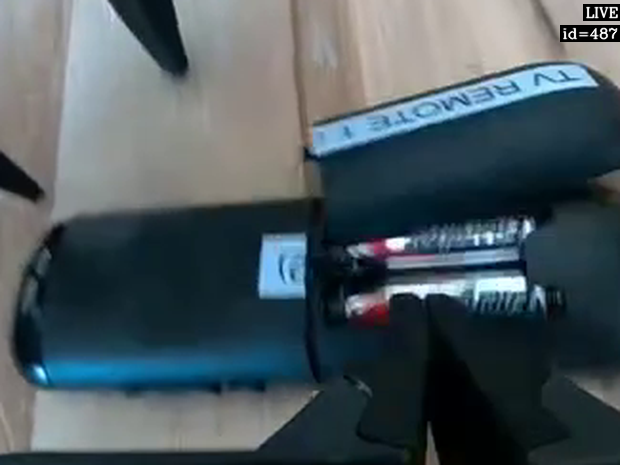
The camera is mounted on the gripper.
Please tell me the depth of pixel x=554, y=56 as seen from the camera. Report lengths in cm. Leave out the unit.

15.3

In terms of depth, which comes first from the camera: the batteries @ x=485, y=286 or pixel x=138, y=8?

batteries @ x=485, y=286

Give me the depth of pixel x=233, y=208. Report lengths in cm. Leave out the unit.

14.0

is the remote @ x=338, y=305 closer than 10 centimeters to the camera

No.

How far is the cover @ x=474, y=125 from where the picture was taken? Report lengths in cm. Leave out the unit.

12.5

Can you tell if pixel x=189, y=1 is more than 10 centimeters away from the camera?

Yes.

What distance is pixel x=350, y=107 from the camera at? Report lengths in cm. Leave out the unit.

16.2

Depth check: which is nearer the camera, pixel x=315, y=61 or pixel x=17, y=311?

pixel x=17, y=311

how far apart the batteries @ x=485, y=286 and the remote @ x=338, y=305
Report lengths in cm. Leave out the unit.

2.9

